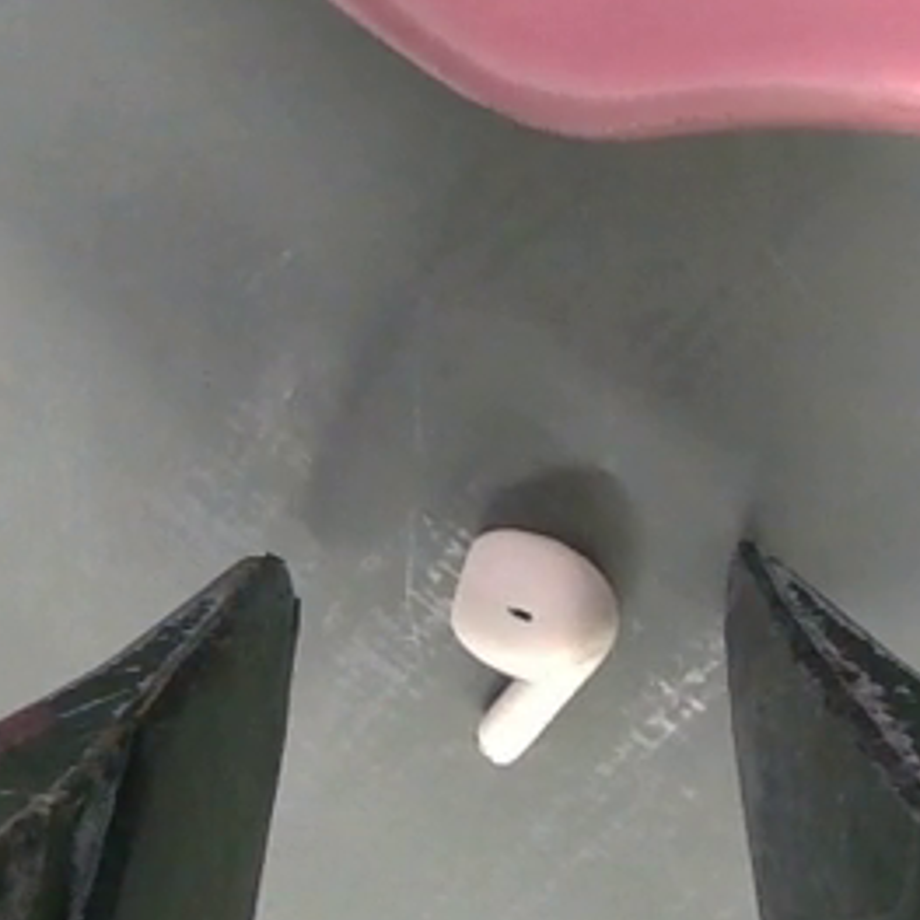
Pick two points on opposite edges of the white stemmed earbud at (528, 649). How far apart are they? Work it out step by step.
Physical size ≈ 1.7 cm
Endpoints: (457, 591), (575, 689)
Size in pixels = sqrt((575 - 457)^2 + (689 - 591)^2) = 153 px
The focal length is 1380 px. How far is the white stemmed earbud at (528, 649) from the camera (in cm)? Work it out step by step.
Depth = focal length * physical size / size in pixels = 1380 * 1.7 / 153 = 15.3 cm
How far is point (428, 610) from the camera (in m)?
0.159
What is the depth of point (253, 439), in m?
0.153
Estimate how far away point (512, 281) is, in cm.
14.0
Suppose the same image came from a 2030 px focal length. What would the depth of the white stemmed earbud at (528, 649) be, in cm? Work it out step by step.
Depth = focal length * physical size / size in pixels = 2030 * 1.7 / 153 = 22.6 cm
